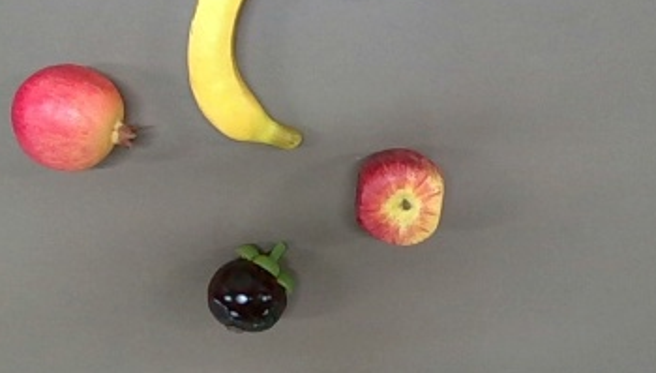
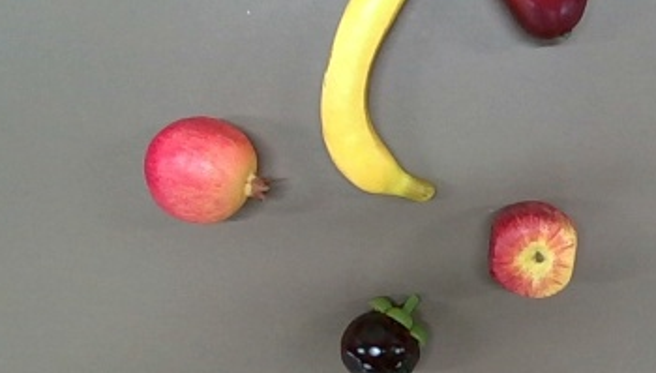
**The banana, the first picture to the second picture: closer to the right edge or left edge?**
right edge

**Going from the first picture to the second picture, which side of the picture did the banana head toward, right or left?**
right

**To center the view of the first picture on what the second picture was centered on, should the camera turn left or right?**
left

